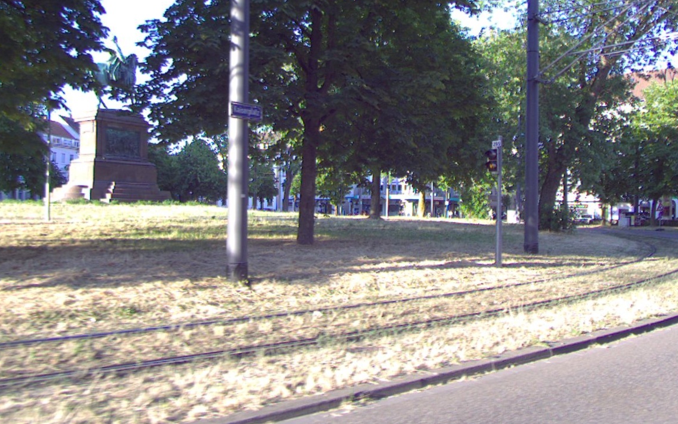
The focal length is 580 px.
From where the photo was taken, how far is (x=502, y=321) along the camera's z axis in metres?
7.73

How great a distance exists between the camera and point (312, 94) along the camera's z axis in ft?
44.6

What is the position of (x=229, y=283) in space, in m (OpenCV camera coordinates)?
(-1.85, 1.14, 9.67)

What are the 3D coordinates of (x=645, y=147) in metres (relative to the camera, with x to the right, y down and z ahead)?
(28.15, -5.69, 55.21)

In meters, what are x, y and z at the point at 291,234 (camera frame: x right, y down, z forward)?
(-1.51, 0.67, 18.09)

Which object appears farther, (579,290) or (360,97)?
(360,97)

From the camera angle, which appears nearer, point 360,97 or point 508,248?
point 360,97

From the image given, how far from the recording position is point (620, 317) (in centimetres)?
817

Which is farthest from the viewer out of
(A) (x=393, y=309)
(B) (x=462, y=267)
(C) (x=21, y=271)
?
(B) (x=462, y=267)

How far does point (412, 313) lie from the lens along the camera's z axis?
27.0 feet

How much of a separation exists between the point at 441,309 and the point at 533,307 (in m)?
1.49

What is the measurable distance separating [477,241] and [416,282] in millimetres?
8395

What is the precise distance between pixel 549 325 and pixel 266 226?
1332 cm

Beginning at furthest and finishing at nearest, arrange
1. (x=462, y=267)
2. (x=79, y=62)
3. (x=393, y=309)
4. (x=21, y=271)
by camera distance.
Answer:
(x=462, y=267) → (x=79, y=62) → (x=21, y=271) → (x=393, y=309)

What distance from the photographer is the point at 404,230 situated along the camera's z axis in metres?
21.9

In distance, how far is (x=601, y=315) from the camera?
8239mm

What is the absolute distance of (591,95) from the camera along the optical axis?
29.1 meters

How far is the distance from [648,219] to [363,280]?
5556 centimetres

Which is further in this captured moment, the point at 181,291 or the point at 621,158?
the point at 621,158

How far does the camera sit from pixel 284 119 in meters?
13.1

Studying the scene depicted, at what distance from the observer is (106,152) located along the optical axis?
3671cm

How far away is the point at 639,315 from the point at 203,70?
33.8 feet

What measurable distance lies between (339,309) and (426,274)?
4272 mm
